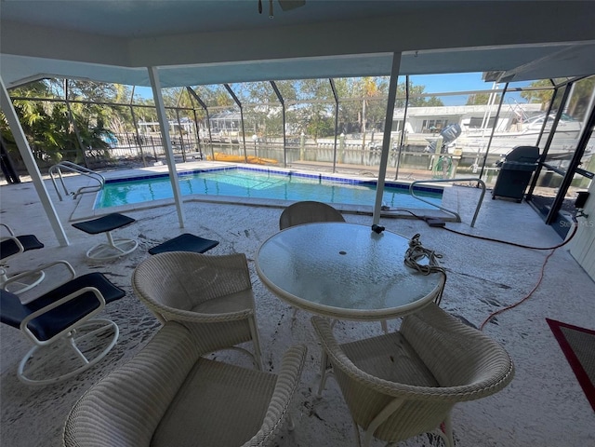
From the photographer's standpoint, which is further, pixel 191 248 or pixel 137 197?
pixel 137 197

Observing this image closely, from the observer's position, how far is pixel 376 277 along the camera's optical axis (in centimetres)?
131

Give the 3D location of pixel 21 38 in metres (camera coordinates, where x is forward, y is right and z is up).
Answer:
(2.20, -2.55, 1.71)

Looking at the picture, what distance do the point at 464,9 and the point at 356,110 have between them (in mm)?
6462

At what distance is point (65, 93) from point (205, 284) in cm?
916

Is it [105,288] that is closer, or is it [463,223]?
[105,288]

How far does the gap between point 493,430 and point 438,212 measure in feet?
10.6

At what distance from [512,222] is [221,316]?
15.0 feet

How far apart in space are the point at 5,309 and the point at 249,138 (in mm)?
9277

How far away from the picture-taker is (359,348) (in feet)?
3.73

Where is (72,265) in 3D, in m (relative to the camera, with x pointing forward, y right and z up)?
(2.54, -2.39, -0.45)

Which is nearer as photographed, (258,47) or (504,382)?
(504,382)

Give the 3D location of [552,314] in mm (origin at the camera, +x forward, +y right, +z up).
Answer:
(1896, 2030, -721)

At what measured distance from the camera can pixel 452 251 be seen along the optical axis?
281cm

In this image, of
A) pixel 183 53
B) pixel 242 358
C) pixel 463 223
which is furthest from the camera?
pixel 463 223

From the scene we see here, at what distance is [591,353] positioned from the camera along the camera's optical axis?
62.0 inches

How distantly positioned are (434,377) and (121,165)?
431 inches

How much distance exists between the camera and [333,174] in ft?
26.6

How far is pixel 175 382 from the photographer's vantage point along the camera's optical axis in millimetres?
943

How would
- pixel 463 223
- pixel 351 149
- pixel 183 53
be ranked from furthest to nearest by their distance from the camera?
pixel 351 149 > pixel 463 223 > pixel 183 53

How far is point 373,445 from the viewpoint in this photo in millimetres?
1123

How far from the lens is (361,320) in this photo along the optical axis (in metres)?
1.06

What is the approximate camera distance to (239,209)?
4.06 meters
